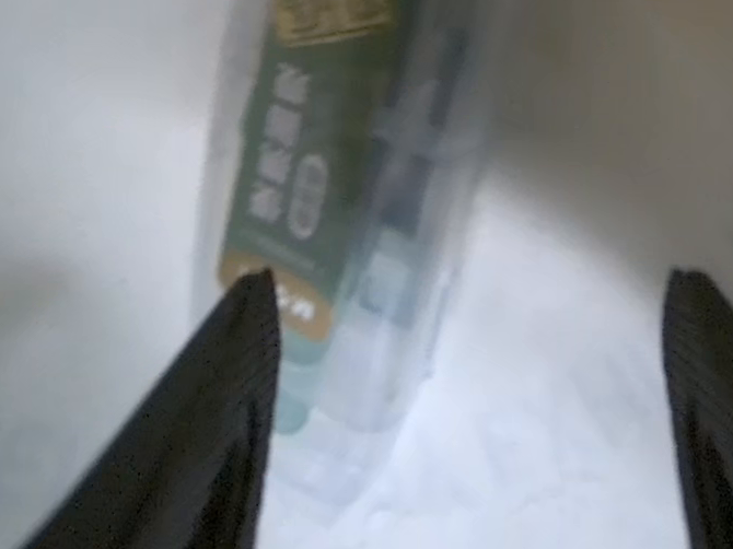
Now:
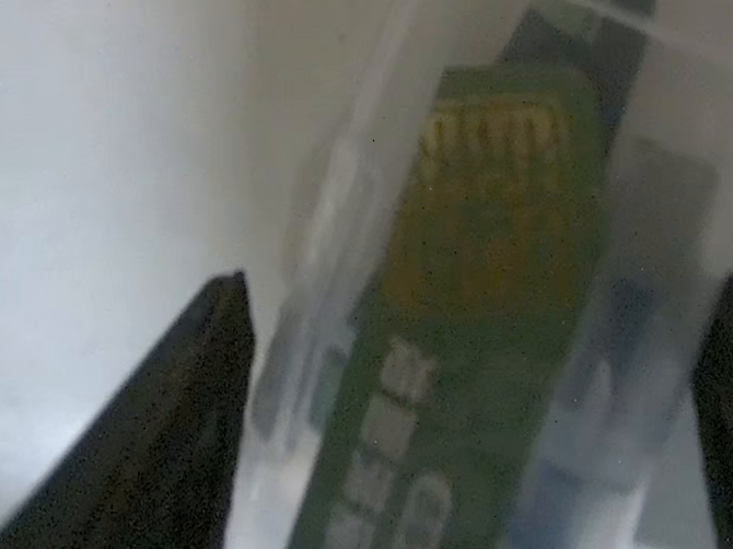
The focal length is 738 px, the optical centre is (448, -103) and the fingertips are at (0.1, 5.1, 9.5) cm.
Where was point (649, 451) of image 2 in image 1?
[488, 149]
